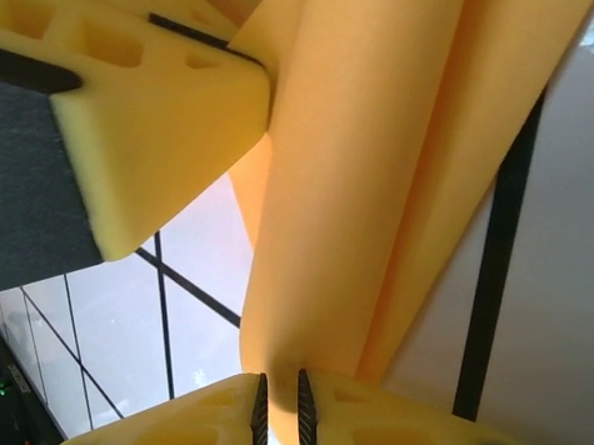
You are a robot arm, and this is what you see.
(1) Guess how far the spot at (504, 164) is from the lens. [mm] Answer in JSON.
Solution: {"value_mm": 67}
(2) Guess how far the spot at (402, 349) is from the lens. [mm] Answer in JSON.
Solution: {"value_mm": 89}
(3) Guess how far the spot at (146, 401) is from the lens. [mm] Answer in JSON.
Solution: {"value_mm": 194}
